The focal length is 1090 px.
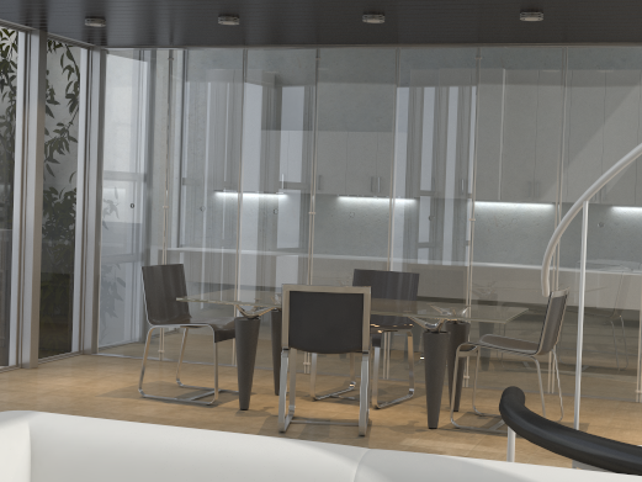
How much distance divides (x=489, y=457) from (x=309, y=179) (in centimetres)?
342

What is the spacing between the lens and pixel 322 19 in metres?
7.61

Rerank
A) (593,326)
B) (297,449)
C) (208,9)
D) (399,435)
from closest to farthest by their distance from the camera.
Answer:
(297,449), (399,435), (208,9), (593,326)

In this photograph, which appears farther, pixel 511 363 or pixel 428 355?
pixel 511 363

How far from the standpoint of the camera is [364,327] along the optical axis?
6.66 meters

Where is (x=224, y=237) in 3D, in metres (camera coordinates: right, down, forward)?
(-0.81, -0.03, 9.28)

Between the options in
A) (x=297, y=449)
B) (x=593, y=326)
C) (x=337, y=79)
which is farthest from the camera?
(x=337, y=79)

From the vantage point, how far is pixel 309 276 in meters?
8.99

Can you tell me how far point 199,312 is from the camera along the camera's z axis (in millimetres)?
9361

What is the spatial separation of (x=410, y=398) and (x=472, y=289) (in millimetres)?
1070

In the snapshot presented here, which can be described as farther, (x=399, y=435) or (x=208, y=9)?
(x=208, y=9)

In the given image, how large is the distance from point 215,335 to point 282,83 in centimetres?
252

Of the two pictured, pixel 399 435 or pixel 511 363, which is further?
pixel 511 363

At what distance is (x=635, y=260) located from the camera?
812cm

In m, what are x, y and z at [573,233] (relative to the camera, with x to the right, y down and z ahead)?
(1.94, -0.06, 8.30)

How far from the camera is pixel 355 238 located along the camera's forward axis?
888 cm

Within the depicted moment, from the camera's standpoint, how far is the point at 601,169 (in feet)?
26.9

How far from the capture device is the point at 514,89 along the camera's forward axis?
27.6ft

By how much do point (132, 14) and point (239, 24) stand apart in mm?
770

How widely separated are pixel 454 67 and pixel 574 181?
51.5 inches

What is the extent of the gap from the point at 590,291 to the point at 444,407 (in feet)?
4.99

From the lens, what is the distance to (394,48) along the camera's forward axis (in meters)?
8.81

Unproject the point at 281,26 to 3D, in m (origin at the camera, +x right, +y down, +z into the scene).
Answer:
(-0.29, -1.57, 8.01)
